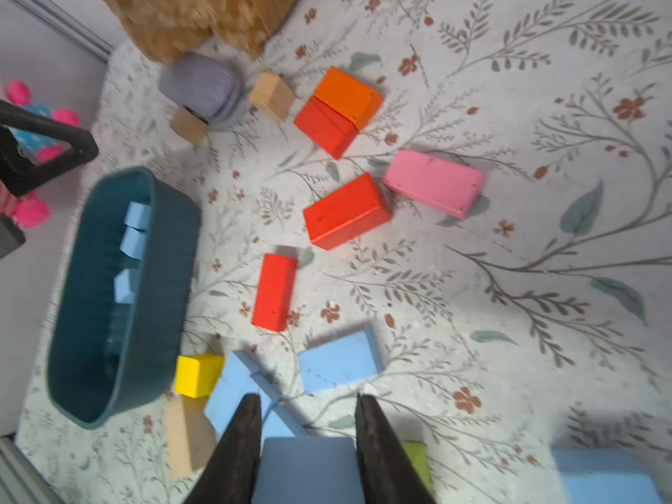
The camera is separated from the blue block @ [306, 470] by 74 millimeters.
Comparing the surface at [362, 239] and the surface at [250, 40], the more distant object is the surface at [250, 40].
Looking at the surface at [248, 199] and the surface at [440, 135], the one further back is the surface at [248, 199].
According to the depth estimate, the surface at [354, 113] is 247 millimeters from the camera.
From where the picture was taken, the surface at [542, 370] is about 178 millimeters away.
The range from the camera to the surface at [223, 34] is 300 millimeters.
